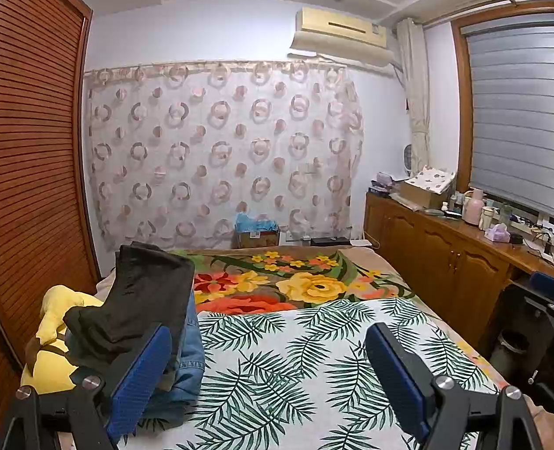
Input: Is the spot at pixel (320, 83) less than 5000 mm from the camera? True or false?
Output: true
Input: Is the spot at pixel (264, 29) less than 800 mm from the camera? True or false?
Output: false
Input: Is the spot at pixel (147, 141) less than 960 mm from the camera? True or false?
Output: false
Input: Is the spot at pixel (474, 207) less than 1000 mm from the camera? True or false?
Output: false
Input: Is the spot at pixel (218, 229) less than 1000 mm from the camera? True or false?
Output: false
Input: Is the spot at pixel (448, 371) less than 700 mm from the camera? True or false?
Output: true
